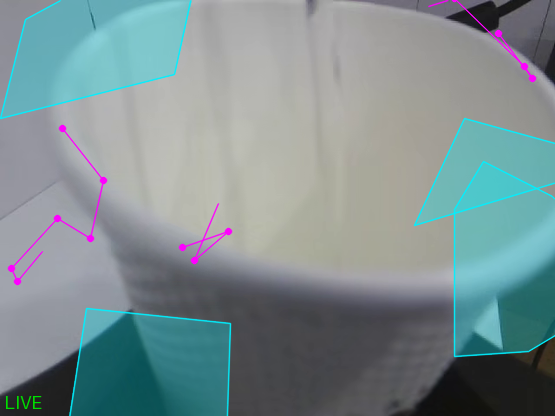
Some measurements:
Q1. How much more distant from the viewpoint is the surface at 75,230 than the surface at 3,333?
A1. around 0.134m

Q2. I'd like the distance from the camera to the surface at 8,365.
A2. around 0.368m

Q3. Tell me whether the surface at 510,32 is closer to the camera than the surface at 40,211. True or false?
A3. false

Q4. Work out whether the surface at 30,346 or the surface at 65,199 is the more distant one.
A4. the surface at 65,199

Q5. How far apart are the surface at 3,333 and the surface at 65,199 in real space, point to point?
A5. around 0.231m

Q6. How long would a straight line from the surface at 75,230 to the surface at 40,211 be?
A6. around 0.073m

